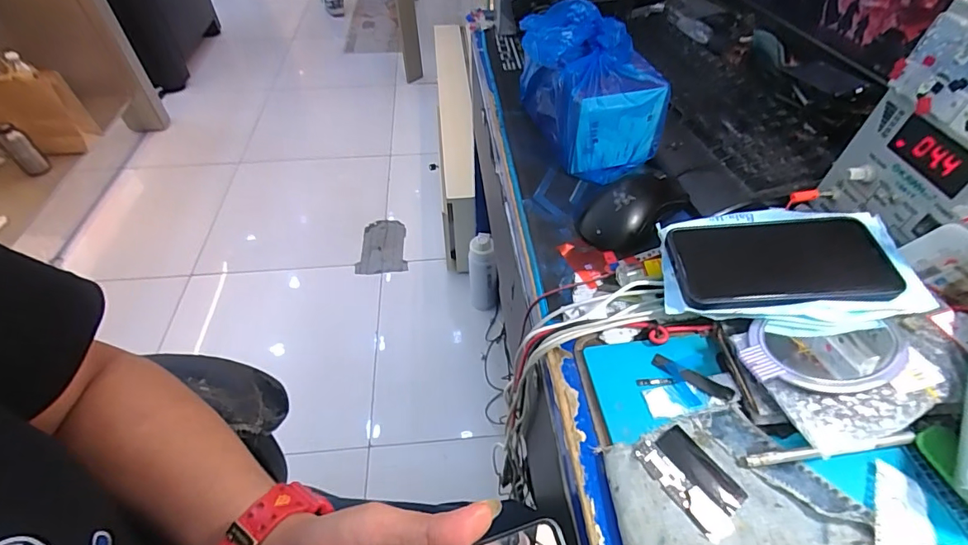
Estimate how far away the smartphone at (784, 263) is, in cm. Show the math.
Opposite edges: (673, 268), (889, 257)
Actual size parallel to the image plane ≈ 17.3 cm
Size in the image = √((889 − 673)² + (268 − 257)²) = 216 px
Focal length ≈ 470 px
Depth = focal length × actual size / size in the image = 470 × 17.3 / 216 = 37.6 cm
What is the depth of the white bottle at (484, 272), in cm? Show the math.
Opposite edges: (478, 233), (486, 310)
Actual size parallel to the image plane ≈ 21.9 cm
Size in the image = √((486 − 478)² + (310 − 233)²) = 77 px
Depth = focal length × actual size / size in the image = 470 × 21.9 / 77 = 133.7 cm
